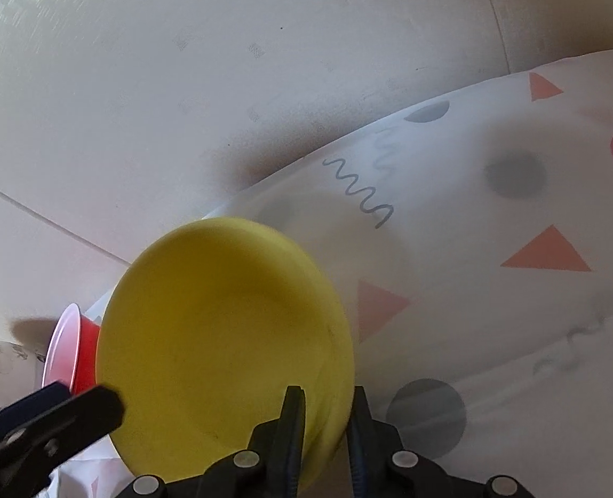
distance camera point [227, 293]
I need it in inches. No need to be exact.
6 in

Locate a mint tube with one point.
I don't see the mint tube anywhere in the frame.

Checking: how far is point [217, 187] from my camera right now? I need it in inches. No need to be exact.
10 in

